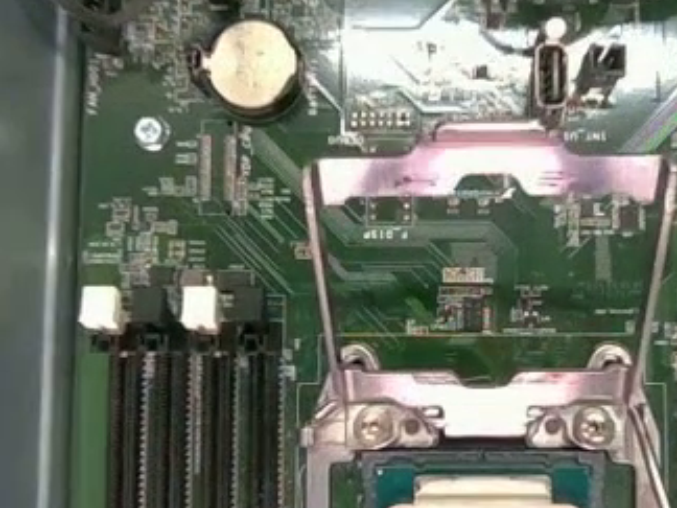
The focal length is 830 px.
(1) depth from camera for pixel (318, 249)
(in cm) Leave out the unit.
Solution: 18
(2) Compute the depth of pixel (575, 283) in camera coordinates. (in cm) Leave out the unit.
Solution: 18
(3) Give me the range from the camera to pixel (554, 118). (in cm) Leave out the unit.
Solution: 18
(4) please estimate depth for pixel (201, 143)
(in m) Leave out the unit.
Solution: 0.19
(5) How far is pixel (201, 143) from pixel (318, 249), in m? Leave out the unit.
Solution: 0.04
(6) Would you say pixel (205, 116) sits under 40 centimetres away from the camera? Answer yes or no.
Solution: yes
